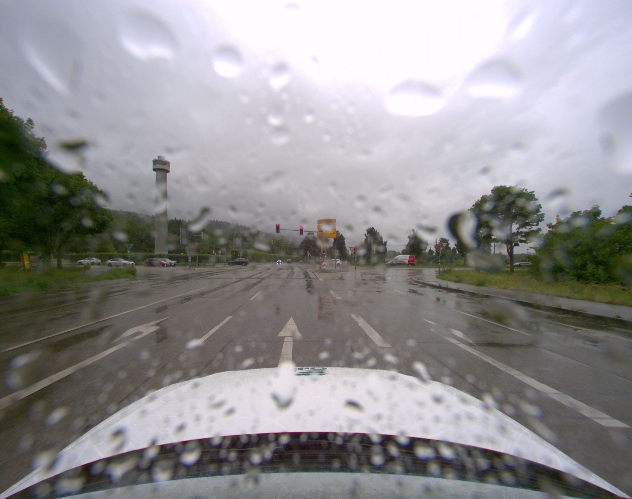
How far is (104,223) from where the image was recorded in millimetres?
29688

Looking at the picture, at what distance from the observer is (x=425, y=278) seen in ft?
76.9

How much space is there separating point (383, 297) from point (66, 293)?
51.1 feet

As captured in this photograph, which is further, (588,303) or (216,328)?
(588,303)

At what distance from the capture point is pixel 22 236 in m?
19.5

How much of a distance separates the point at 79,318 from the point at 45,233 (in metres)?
20.4

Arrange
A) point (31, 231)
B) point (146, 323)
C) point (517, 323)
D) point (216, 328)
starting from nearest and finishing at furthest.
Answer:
1. point (216, 328)
2. point (146, 323)
3. point (517, 323)
4. point (31, 231)

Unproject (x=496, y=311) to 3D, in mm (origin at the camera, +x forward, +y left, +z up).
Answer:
(9036, -5495, -1884)

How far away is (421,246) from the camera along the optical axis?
6938cm

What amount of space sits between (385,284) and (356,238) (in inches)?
875

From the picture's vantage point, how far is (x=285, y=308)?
8.59 meters

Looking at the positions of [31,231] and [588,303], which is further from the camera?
[31,231]

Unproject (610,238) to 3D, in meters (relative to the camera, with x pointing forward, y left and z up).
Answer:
(22.22, -21.43, 0.78)

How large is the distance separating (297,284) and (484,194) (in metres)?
27.1

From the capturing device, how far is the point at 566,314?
897cm

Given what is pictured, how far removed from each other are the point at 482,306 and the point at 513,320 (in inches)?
92.7

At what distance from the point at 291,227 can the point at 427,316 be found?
33440 millimetres

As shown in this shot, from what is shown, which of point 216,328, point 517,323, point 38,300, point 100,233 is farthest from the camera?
point 100,233

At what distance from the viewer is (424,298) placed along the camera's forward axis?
11.6m

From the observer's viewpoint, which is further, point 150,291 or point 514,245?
point 514,245

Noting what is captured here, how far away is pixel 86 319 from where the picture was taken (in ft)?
22.9

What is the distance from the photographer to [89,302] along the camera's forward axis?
999cm

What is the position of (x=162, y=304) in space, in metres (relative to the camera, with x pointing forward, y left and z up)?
(9.33, 5.24, -1.84)
